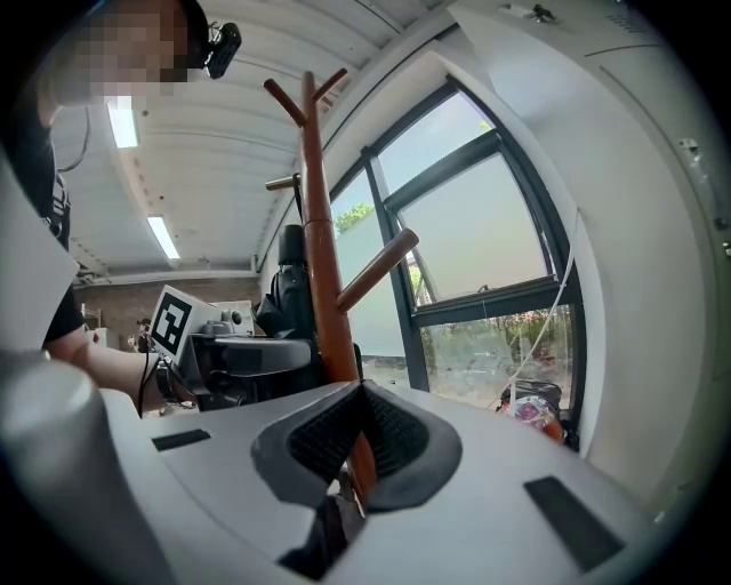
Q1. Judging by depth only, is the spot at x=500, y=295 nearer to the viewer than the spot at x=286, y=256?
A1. No.

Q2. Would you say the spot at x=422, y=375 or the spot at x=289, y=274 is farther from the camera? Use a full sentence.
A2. Seen from the camera, of the spot at x=422, y=375 and the spot at x=289, y=274 the further one is the spot at x=422, y=375.

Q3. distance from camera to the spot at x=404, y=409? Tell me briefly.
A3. The spot at x=404, y=409 sits 6.9 centimetres from the camera.

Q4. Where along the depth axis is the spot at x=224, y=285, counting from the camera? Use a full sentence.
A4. In this image, the depth of the spot at x=224, y=285 is roughly 302.3 centimetres.

